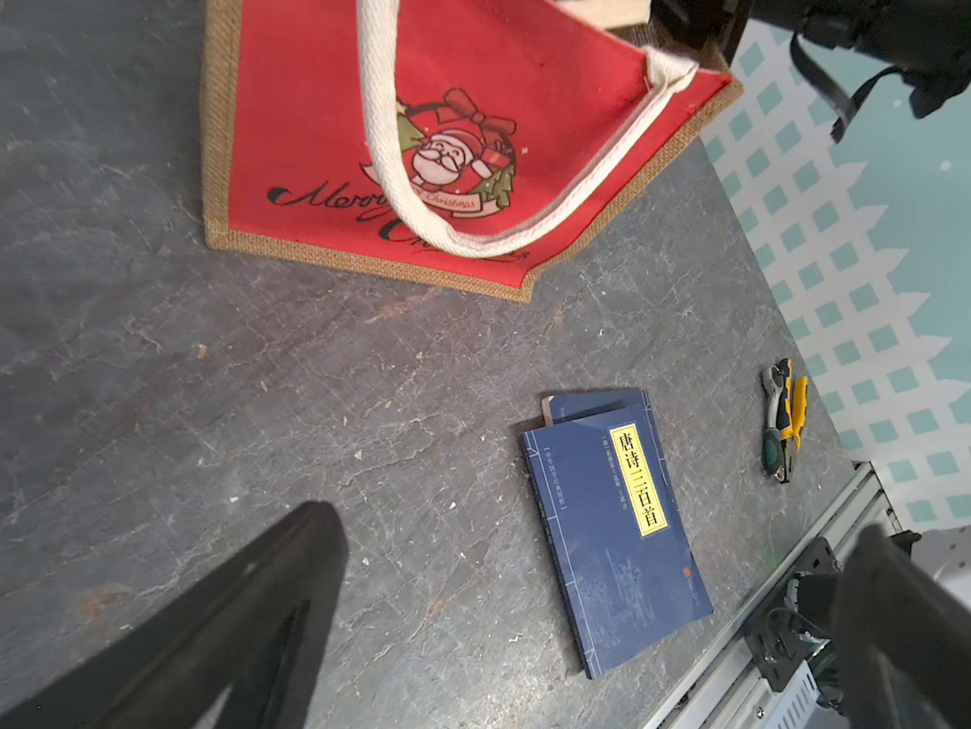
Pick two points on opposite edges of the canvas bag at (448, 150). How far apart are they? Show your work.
Physical size ≈ 25.9 cm
Edge pixels: (204, 150), (682, 150)
Apparent size = 682 - 204 = 478 px
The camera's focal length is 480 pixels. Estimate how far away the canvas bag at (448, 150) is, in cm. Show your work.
Distance from the camera = focal length · physical size / apparent size = 480 · 25.9 / 478 = 26.0 cm
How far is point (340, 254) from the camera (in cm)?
33.3
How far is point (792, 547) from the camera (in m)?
0.568
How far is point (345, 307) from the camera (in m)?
0.333
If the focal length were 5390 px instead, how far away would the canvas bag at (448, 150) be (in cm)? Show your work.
Distance from the camera = focal length · physical size / apparent size = 5390 · 25.9 / 478 = 292.1 cm
